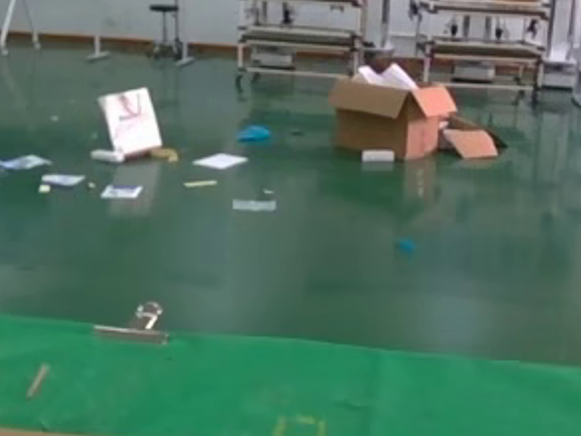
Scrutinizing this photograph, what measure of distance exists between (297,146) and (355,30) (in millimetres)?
1863

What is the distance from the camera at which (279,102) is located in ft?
18.407

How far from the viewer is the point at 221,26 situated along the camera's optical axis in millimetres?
6616

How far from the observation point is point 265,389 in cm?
70.1

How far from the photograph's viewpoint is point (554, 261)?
312.6cm

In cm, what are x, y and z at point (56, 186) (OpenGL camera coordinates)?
(-108.7, 15.2, -384.7)

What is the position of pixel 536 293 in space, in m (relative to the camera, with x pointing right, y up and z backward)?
(0.928, -0.287, -2.862)

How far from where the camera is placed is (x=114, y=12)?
6733mm

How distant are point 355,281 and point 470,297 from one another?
0.432 meters

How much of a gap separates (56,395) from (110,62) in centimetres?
613.1

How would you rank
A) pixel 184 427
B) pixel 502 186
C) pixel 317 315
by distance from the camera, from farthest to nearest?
pixel 502 186 > pixel 317 315 > pixel 184 427

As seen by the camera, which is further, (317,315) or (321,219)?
(321,219)

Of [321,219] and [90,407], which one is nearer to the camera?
[90,407]

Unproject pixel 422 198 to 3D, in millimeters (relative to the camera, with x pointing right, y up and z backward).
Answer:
(665, 100, -3863)

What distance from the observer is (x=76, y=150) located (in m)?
4.387

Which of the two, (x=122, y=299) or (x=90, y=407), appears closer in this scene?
(x=90, y=407)

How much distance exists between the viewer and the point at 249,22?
6243 mm

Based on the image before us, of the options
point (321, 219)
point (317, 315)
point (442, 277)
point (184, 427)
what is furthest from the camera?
point (321, 219)

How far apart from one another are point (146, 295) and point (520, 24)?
13.901 ft

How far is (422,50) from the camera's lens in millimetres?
5966

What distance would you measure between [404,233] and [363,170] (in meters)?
0.929

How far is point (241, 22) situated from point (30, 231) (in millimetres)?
3488

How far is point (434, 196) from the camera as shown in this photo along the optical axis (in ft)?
12.799
